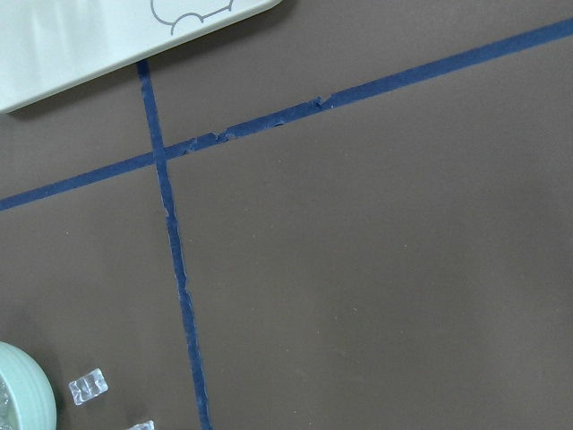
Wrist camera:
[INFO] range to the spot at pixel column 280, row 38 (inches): 11.7
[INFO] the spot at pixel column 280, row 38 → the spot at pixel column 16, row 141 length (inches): 10.0
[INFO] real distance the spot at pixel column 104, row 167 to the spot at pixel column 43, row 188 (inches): 2.6
